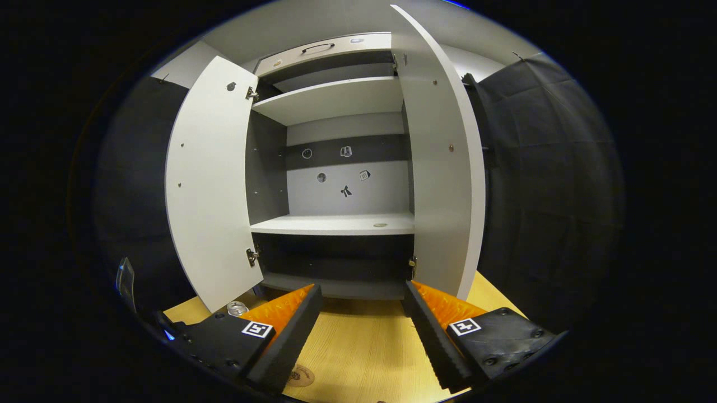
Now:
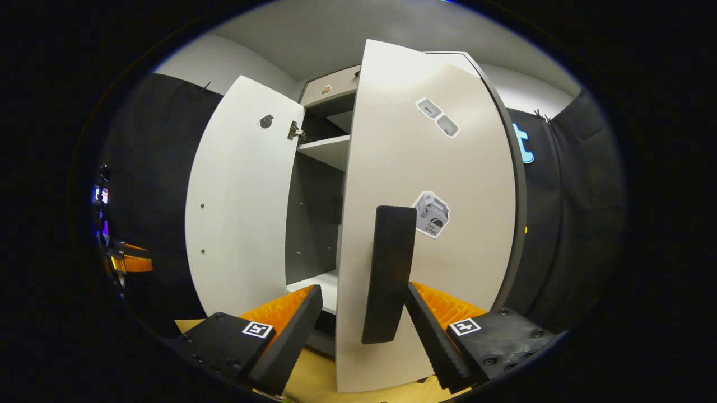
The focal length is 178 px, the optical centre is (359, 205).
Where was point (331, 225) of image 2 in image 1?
[282, 172]
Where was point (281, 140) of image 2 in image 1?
[241, 100]
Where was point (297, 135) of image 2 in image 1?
[252, 96]
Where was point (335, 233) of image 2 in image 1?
[285, 180]
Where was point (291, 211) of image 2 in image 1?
[248, 156]
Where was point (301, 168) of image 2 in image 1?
[254, 121]
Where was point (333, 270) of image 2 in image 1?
[288, 214]
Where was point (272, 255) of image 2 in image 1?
[237, 192]
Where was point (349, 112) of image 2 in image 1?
[292, 79]
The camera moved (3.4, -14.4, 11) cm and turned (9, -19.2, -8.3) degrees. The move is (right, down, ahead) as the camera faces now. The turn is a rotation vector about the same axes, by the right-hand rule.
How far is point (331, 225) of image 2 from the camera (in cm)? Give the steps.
Match in image 1: (282, 172)
Lens distortion: too large to triangulate
Estimated depth ≈ 58.8 cm
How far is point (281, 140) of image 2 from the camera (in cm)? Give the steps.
Match in image 1: (241, 100)
Lens distortion: too large to triangulate
Estimated depth ≈ 38.5 cm
